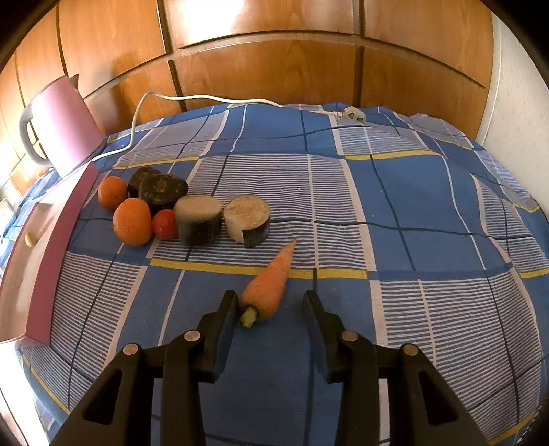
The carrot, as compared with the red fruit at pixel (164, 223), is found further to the right in the image.
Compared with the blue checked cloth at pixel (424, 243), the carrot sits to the left in the photo.
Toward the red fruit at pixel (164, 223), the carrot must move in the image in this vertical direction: up.
